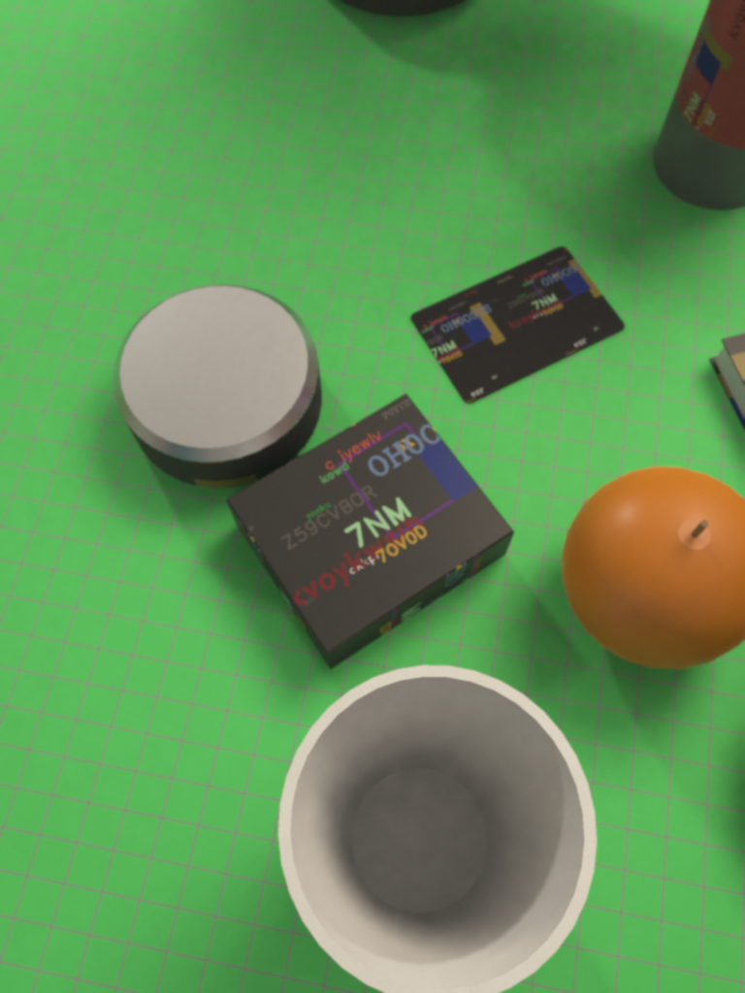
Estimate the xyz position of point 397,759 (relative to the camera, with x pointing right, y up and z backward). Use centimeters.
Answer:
(0.9, -9.3, -31.4)

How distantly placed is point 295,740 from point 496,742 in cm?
10.2

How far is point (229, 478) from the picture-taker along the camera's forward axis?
36.7 cm

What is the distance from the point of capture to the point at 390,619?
0.34m

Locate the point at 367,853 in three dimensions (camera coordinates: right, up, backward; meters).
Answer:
(-0.002, -0.129, -0.320)

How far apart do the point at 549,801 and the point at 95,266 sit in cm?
32.3

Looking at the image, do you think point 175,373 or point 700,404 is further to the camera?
point 700,404

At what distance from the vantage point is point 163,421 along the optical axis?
1.161 ft

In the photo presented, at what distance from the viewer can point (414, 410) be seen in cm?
36.2

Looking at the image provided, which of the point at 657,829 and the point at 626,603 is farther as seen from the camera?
the point at 657,829

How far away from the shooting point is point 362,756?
283mm

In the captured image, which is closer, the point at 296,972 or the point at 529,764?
the point at 529,764

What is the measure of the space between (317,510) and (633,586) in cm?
12.2

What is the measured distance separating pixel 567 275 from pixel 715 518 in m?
0.17

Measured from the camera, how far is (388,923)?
27.6 centimetres

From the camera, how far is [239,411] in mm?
355

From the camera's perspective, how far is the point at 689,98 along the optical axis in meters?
0.40

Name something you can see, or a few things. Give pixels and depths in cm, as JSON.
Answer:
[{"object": "card", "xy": [516, 324], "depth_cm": 41.1}, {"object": "can", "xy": [219, 385], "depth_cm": 36.0}]
